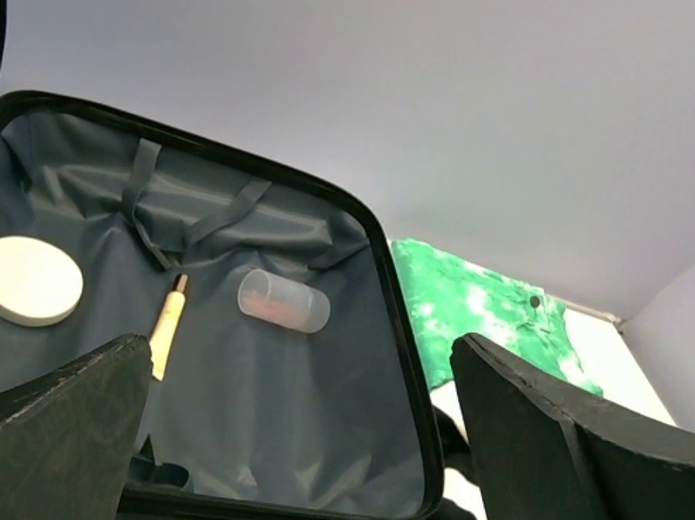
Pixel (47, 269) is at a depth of 495mm.
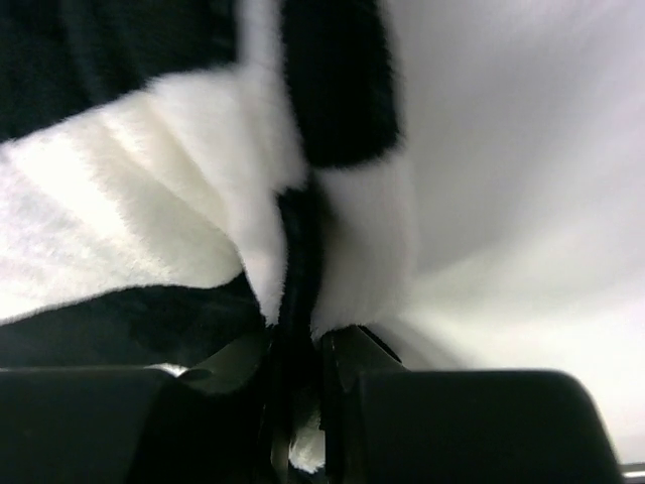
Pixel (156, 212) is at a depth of 128mm.
